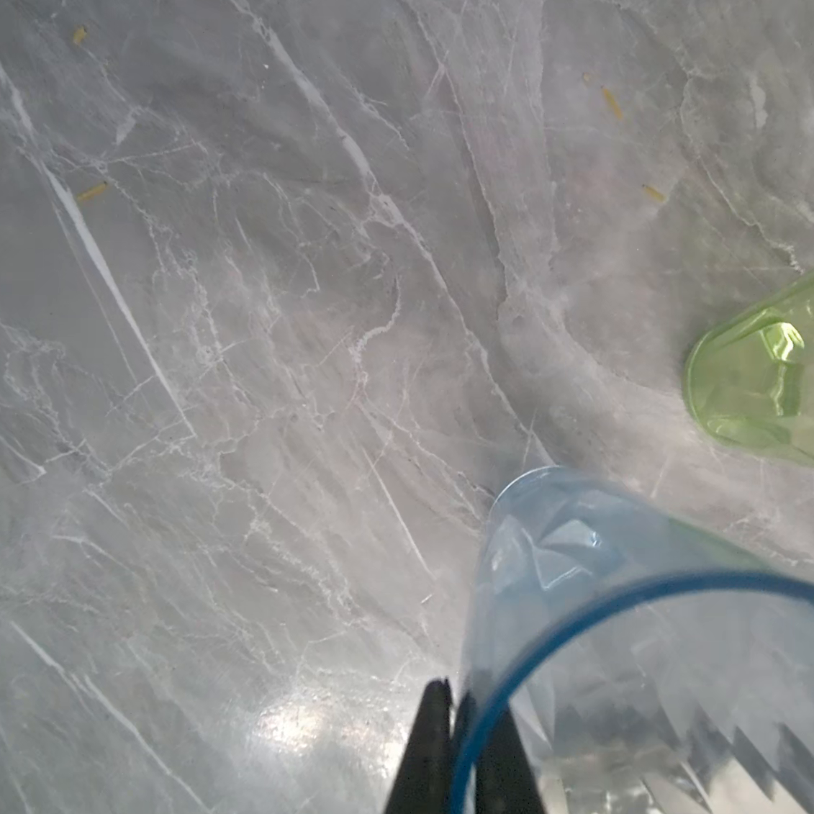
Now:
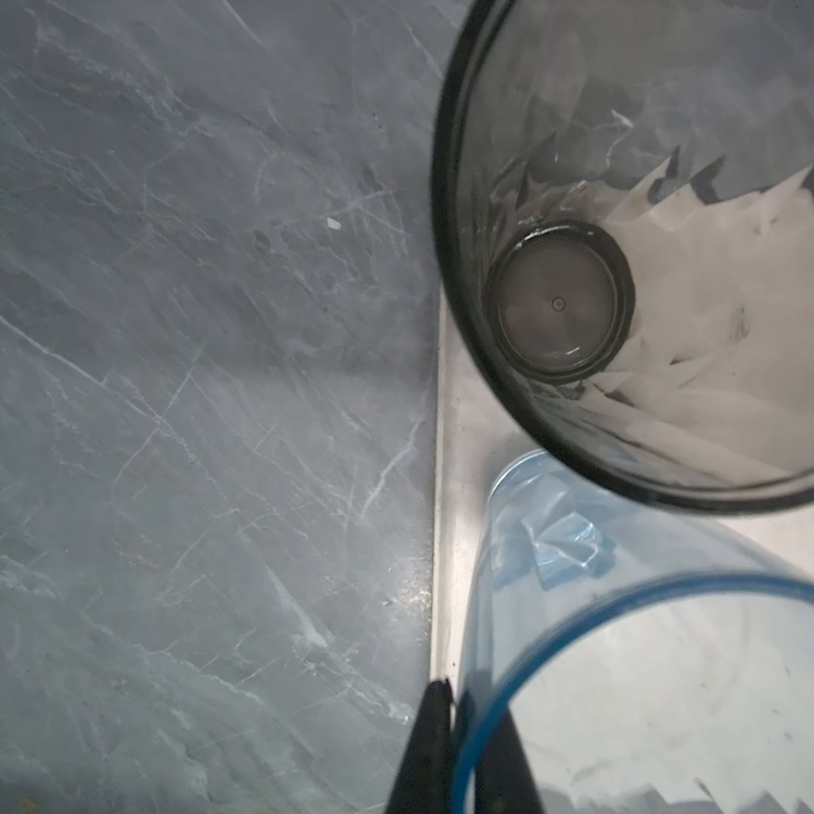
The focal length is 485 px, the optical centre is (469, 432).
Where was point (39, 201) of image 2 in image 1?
[208, 650]
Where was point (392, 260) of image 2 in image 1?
hidden
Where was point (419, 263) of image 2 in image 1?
hidden
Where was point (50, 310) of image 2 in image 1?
[185, 740]
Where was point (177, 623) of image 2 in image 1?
out of view
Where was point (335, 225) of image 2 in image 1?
hidden
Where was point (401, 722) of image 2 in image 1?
out of view
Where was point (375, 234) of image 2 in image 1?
hidden
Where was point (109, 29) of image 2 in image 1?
[313, 535]
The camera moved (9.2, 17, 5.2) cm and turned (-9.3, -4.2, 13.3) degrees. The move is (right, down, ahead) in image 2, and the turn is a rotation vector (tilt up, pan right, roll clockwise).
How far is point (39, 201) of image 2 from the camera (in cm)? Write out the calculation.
In image 1: (208, 650)
Lens distortion: small, but non-square pixels can throw off triangulation
Depth by eye ≈ 19.8 cm
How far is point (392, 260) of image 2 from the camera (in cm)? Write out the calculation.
In image 1: hidden, so can't triangulate
Depth by eye ≈ 20.2 cm
